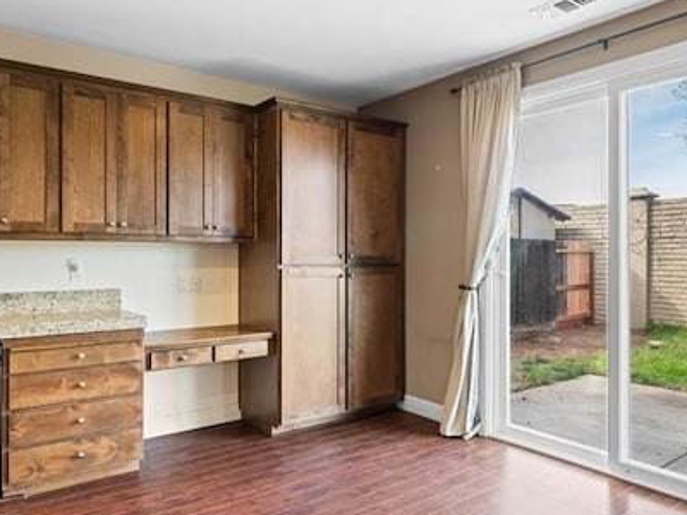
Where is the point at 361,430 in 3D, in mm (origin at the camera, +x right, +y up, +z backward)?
(138, -1266, -4068)

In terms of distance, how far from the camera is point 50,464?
10.00 ft

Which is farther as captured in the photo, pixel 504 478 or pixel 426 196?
pixel 426 196

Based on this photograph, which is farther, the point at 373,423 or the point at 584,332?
the point at 373,423

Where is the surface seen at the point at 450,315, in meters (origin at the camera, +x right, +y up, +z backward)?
(0.82, -0.44, -4.18)

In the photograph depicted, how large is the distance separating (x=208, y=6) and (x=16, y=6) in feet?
3.42

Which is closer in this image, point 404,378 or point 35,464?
point 35,464

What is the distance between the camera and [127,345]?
10.7ft

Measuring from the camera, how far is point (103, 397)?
320 cm

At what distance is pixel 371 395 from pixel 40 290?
8.01 feet

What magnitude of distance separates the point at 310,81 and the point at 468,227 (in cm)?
171

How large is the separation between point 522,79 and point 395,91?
1237 mm

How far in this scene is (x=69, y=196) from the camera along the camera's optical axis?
3347 millimetres

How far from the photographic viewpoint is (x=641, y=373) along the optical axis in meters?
3.13

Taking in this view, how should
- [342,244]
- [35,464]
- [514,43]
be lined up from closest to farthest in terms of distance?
[35,464], [514,43], [342,244]

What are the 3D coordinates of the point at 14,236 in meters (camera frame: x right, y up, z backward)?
(-1.88, 0.13, -3.22)

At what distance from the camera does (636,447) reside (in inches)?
123

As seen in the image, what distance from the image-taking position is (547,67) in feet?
11.5

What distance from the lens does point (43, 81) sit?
3.26 meters

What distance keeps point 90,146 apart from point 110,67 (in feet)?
2.30

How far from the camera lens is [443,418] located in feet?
12.9

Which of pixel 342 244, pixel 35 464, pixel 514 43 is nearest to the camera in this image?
pixel 35 464

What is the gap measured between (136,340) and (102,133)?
1.30 metres
